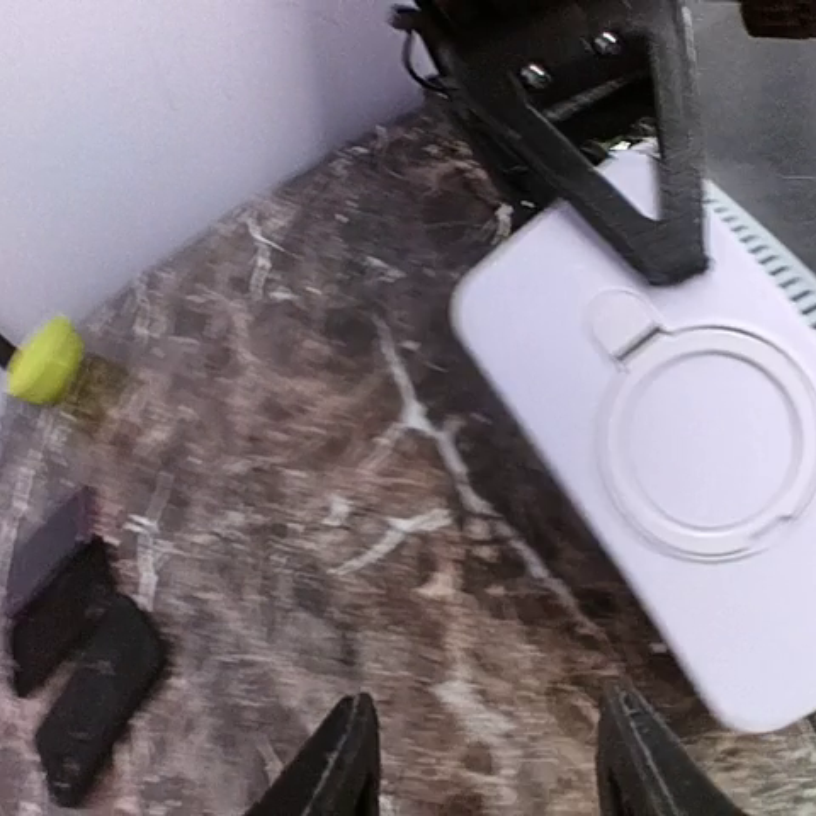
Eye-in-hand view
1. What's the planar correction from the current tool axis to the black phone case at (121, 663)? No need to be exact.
23 cm left, 18 cm down
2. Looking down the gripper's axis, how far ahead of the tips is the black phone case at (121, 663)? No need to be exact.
approx. 14 cm
